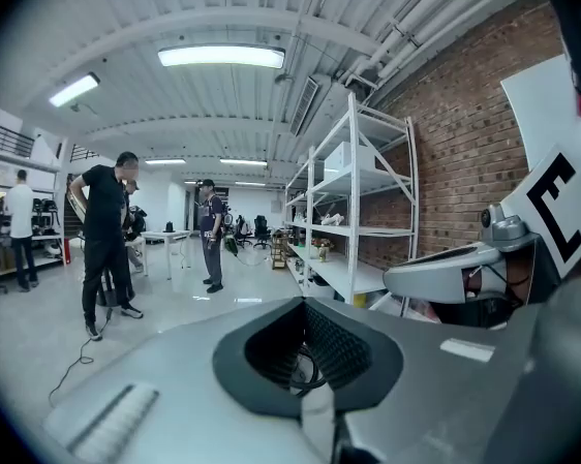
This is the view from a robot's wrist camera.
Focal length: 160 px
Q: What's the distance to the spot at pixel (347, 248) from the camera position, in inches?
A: Its depth is about 77.5in.
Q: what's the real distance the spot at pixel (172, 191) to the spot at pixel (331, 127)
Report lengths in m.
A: 5.549m
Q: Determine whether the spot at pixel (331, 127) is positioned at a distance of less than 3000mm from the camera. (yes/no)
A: yes
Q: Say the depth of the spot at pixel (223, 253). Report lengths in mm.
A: Depth: 4326mm.
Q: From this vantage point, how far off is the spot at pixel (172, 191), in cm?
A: The spot at pixel (172, 191) sits about 478.2cm away.
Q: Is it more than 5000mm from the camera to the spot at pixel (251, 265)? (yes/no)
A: no
